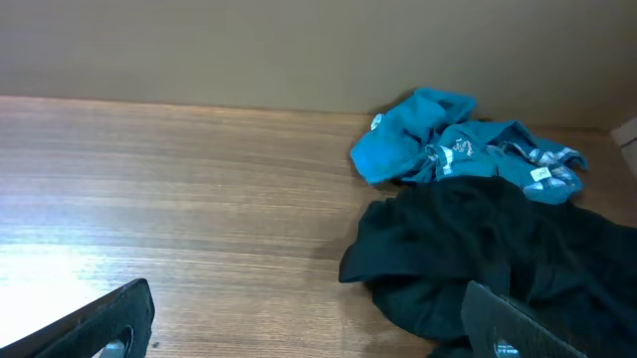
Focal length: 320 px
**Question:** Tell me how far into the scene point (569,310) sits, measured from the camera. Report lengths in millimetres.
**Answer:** 285 mm

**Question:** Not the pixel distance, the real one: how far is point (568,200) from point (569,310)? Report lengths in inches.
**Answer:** 9.3 in

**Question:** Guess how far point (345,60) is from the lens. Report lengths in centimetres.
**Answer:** 43.8 cm

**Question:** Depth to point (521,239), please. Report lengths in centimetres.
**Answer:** 30.8 cm

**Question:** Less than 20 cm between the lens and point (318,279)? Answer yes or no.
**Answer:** no

